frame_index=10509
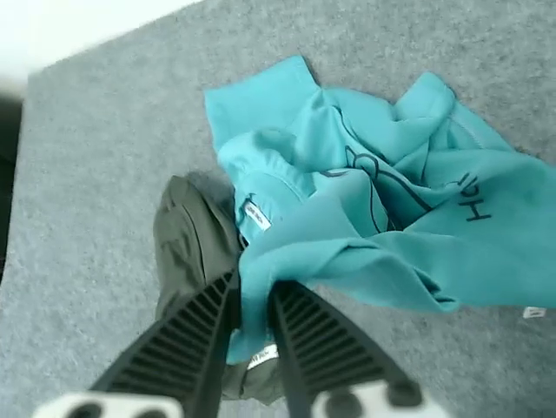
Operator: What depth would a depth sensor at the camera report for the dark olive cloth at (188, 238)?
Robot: 13.6 inches or so.
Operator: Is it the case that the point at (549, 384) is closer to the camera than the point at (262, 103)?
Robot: Yep
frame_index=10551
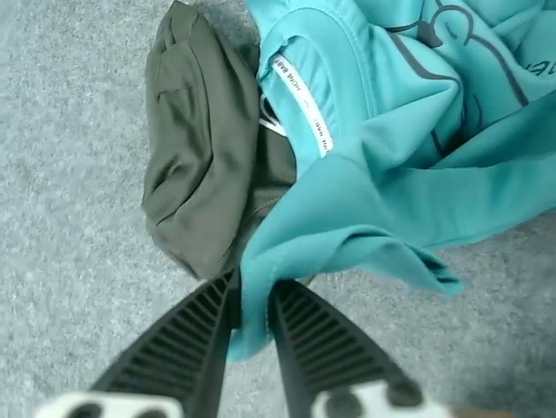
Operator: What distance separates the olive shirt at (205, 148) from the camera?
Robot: 10.3 inches, roughly.
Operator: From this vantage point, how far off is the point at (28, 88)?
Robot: Somewhere near 14.1 inches.
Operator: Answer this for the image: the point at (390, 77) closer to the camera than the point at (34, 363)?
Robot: Yep
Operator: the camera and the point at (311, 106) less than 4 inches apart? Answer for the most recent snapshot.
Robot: Nope
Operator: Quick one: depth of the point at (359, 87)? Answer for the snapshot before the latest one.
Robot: The camera is 14.5 inches from the point at (359, 87).
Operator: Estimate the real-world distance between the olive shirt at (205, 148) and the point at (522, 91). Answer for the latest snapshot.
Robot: Around 7.4 inches.
